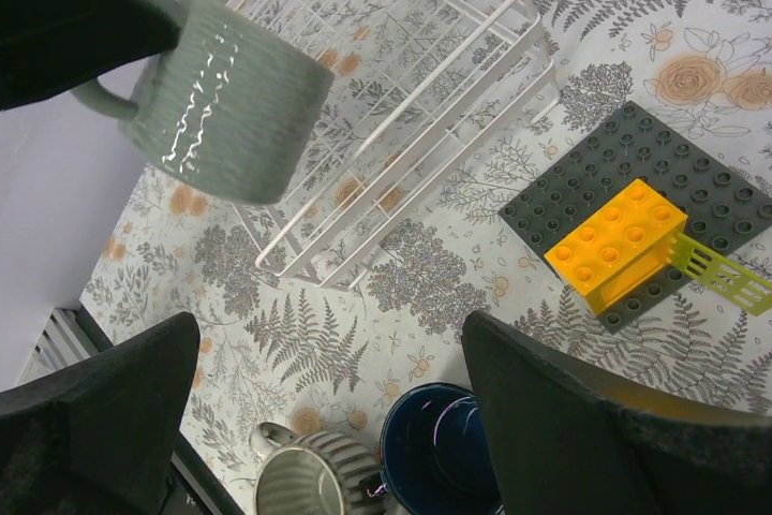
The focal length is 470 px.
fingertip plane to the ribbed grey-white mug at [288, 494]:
2 cm
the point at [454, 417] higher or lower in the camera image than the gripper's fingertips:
Lower
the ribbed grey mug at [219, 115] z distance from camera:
22 cm
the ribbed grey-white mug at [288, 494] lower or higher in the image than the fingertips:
Lower
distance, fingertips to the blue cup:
26 cm
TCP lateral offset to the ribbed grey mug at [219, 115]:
Left by 5 cm
